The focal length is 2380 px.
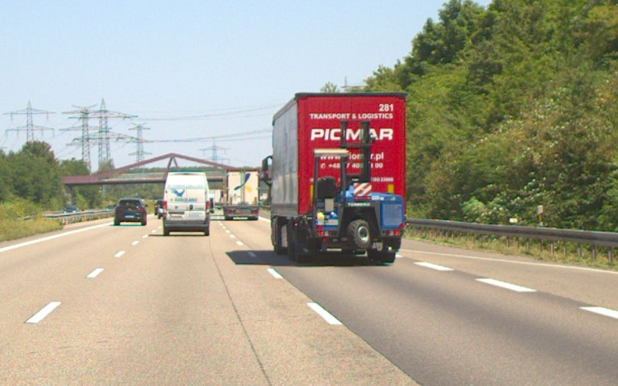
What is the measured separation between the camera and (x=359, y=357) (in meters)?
22.9

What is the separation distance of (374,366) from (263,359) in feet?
4.04

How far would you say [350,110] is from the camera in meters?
54.7

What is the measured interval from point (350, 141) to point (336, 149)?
1.24 feet

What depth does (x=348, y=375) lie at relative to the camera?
2025cm

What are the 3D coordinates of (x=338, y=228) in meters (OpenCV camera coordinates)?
(0.65, 0.78, 53.24)

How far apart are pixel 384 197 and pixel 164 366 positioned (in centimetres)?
3258

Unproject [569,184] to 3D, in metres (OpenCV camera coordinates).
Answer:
(8.56, -0.29, 78.63)

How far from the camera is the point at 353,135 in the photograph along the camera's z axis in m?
54.7

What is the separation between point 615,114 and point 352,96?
72.8 ft

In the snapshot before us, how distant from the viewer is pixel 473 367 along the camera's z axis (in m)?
21.3

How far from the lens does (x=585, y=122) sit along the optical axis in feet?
263

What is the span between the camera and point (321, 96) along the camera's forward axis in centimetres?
5424

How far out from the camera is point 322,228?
179 ft

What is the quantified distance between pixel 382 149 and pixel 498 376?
3454 cm

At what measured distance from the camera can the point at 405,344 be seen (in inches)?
979

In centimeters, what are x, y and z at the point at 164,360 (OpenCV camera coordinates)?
(-134, 155, 2213)
